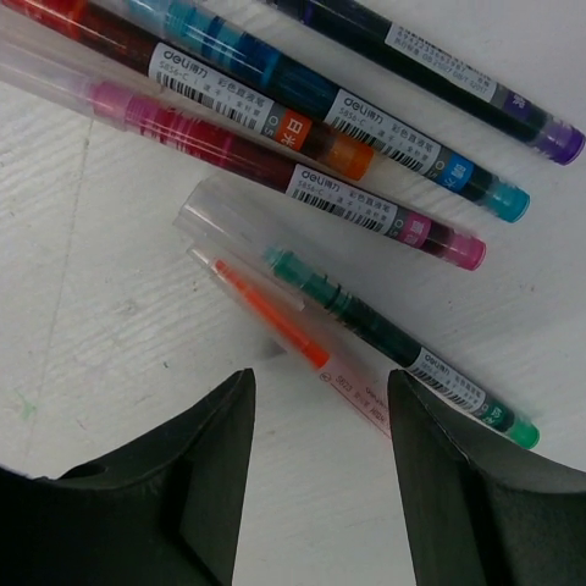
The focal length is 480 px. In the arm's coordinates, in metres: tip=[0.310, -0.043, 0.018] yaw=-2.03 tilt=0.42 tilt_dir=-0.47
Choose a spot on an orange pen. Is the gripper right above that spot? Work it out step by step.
Orange pen: at (291, 337)
Where the gripper would land: (320, 353)
Gap right in the image: about -0.008 m
Gap up in the image: about 0.006 m
Image right, in the arm's axes = (cos(yaw), sin(yaw)) = (cos(-2.03), sin(-2.03)) = (-0.443, -0.896)
Image up, in the arm's axes = (-sin(yaw), cos(yaw)) = (0.896, -0.443)
Move = gap right * image right + gap up * image up = -0.008 * (-0.443, -0.896) + 0.006 * (0.896, -0.443) = (0.009, 0.005) m
Target = tip + move = (0.310, -0.043) + (0.009, 0.005) = (0.319, -0.038) m
Distance to move = sqrt(0.009^2 + 0.005^2) = 0.010 m
Lined up (within 0.02 m)? 0.010 < 0.02, so yes
